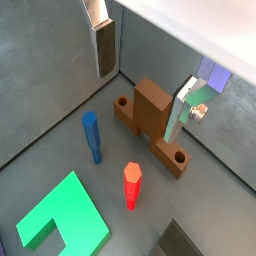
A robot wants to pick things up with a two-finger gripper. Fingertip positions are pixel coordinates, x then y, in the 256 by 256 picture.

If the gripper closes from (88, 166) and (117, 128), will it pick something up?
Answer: No

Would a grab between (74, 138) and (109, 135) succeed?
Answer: Yes

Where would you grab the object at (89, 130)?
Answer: [[78, 138], [104, 129]]

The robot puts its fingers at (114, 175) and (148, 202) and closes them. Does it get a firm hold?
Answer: Yes

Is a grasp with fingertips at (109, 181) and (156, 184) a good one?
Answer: Yes

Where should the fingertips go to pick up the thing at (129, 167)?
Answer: [[116, 182], [148, 187]]

